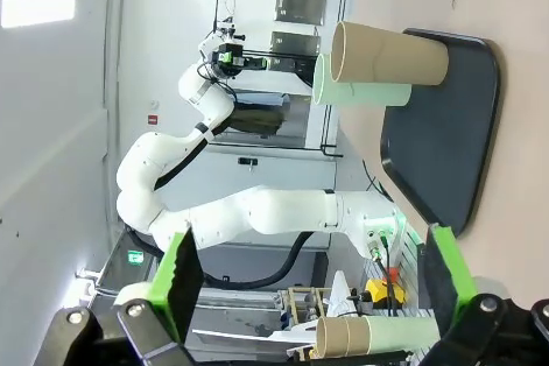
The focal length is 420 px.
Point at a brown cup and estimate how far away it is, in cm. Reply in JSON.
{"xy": [368, 54], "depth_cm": 54.7}
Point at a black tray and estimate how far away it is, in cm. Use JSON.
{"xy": [436, 138], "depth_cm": 60.0}
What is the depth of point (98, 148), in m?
3.97
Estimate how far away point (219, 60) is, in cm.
104.0
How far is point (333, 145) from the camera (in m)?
4.62
